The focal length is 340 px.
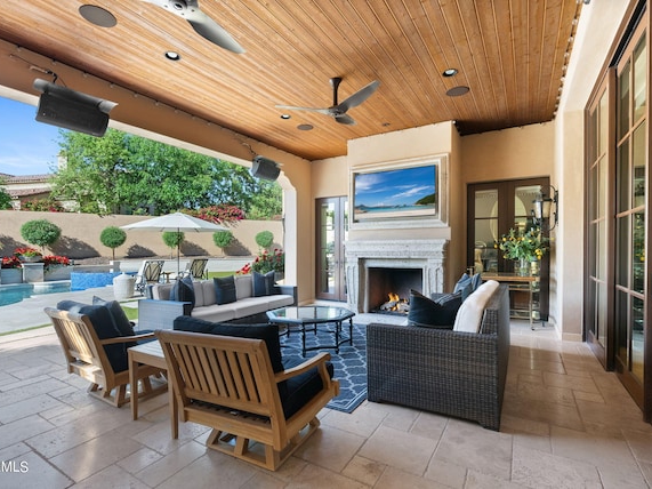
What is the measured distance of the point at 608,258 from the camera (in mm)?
3303

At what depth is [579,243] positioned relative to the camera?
13.9ft

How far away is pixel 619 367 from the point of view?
316 centimetres

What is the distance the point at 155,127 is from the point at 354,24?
2.81 metres

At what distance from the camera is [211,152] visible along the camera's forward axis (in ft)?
17.1

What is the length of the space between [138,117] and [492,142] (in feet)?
17.2

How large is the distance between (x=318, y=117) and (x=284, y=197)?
247cm

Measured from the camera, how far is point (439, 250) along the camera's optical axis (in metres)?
5.21

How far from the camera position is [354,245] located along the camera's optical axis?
19.4 feet

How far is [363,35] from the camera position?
3.03 meters

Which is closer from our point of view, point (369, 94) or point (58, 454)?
point (58, 454)

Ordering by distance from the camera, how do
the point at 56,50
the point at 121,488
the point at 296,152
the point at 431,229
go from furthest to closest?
1. the point at 296,152
2. the point at 431,229
3. the point at 56,50
4. the point at 121,488

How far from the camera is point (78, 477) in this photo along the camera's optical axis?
173cm

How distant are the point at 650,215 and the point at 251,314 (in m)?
4.07

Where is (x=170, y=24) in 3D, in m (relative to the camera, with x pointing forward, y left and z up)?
(2.78, 1.28, 1.80)

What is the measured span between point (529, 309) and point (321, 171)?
4.48 m

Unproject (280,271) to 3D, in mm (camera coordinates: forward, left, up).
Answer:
(9423, 1270, -735)

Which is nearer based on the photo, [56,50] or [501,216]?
[56,50]

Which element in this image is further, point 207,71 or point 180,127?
point 180,127

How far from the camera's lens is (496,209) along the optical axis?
583cm

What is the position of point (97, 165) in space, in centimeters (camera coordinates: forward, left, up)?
(1432, 977, 339)

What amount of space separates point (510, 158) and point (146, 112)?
5.36 meters

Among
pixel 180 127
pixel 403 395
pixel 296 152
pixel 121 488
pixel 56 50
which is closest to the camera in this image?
pixel 121 488
